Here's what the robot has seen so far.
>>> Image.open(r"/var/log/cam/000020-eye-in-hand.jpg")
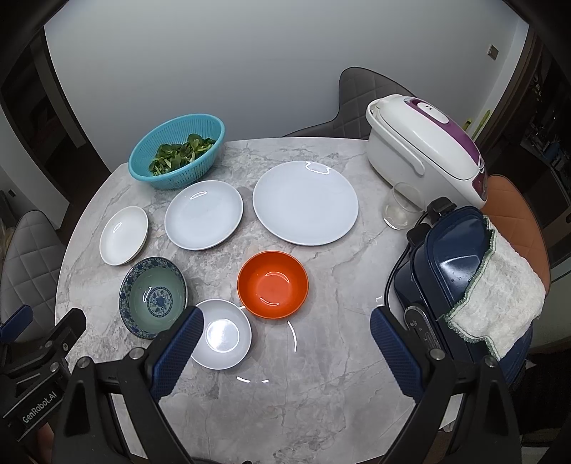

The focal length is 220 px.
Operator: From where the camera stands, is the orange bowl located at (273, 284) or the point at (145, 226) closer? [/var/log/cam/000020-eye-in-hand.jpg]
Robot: The orange bowl located at (273, 284)
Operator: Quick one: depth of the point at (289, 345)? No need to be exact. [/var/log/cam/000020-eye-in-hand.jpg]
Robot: 34 cm
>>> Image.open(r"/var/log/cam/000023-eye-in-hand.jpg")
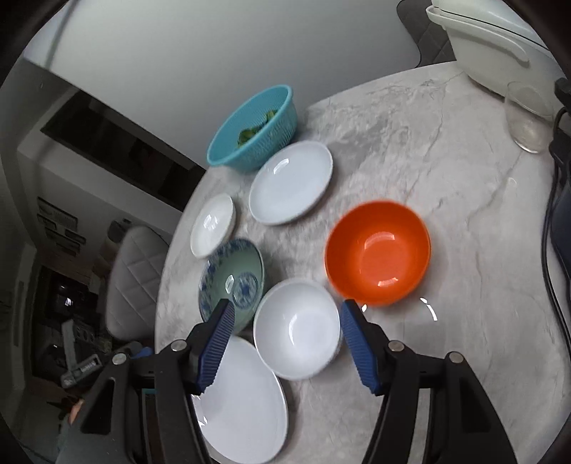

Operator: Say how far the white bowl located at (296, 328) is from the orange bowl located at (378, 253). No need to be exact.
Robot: 14 cm
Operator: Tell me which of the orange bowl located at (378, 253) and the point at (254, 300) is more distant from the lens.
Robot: The point at (254, 300)
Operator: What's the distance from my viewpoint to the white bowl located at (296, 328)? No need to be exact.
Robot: 27 cm
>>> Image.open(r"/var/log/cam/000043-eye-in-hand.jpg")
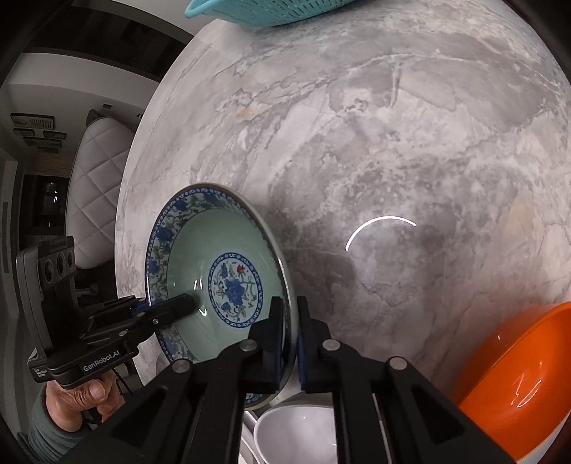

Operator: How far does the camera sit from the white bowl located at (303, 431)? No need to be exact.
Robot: 14 cm
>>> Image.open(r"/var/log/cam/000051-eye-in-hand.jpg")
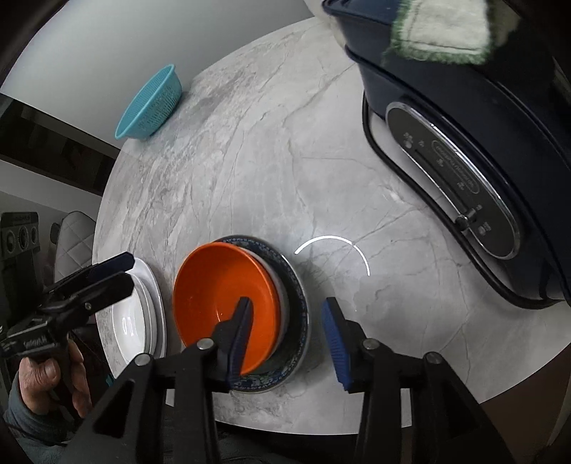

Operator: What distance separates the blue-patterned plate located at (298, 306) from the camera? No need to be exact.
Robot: 17 cm
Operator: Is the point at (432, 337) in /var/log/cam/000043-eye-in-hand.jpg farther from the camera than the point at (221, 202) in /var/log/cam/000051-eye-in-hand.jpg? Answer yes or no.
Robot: No
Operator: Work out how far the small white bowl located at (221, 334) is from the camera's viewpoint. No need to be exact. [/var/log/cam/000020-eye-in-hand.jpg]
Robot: 34 cm
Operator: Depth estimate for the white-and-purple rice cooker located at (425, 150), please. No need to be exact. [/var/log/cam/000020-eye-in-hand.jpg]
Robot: 33 cm
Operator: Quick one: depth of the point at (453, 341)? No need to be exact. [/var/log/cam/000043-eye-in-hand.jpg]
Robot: 9 cm
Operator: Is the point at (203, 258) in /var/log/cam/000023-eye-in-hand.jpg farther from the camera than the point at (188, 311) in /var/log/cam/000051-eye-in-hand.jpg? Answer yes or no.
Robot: Yes
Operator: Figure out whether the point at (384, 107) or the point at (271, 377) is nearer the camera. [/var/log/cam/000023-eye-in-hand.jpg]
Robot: The point at (271, 377)
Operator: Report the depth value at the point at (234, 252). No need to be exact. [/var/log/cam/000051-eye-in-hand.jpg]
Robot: 18 cm
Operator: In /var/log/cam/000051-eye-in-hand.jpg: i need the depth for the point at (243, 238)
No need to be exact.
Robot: 20 cm
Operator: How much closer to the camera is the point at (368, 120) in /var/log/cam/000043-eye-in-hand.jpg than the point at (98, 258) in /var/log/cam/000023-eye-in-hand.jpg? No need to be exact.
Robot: 230 cm
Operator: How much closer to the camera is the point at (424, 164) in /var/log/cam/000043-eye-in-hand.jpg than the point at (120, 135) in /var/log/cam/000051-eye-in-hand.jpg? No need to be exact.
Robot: 28 cm
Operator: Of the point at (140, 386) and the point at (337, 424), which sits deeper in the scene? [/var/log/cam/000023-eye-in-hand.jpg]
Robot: The point at (337, 424)
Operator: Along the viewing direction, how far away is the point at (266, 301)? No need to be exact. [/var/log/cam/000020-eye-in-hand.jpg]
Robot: 37 cm
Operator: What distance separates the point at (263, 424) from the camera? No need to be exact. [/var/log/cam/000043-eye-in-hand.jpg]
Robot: 10 cm
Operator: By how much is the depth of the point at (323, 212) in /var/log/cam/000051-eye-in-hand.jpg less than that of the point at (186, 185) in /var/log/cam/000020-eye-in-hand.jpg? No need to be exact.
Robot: 27 cm
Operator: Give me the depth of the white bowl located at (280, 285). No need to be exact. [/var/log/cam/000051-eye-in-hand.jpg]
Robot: 16 cm
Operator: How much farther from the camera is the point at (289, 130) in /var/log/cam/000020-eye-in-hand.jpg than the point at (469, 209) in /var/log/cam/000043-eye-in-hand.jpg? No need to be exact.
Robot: 98 cm
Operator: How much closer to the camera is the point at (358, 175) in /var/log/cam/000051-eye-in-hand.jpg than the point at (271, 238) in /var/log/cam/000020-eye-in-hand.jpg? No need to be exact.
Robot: 22 cm
